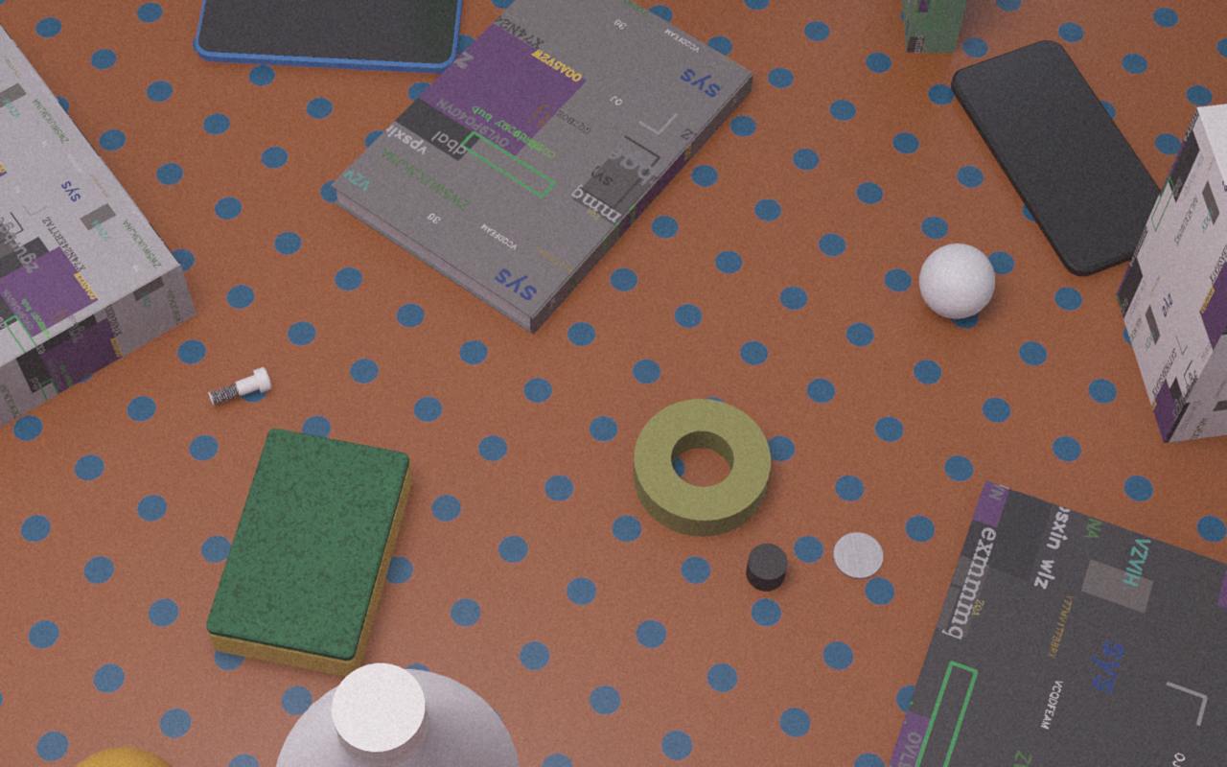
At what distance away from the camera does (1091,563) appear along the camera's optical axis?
1.021m

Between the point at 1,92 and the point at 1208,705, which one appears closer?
the point at 1208,705

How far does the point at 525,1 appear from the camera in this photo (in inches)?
46.54

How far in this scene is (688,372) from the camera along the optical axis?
108.3cm

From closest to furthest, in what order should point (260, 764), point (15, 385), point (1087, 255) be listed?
point (260, 764) < point (15, 385) < point (1087, 255)

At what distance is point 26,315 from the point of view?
1.034m

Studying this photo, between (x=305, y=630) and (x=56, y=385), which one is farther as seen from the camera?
(x=56, y=385)

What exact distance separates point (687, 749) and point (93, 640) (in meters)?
0.295

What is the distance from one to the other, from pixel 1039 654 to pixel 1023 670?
0.040 feet

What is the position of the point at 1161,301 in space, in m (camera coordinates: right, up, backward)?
(0.279, 0.042, -1.044)

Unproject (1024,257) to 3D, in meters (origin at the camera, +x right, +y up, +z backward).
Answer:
(0.225, 0.069, -1.122)

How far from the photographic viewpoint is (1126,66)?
1.188 m

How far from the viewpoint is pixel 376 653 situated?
3.289 feet

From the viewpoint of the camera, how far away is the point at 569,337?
1.092 metres

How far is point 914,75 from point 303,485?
17.04 inches

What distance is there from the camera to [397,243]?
3.671 ft

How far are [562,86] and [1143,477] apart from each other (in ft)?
1.256
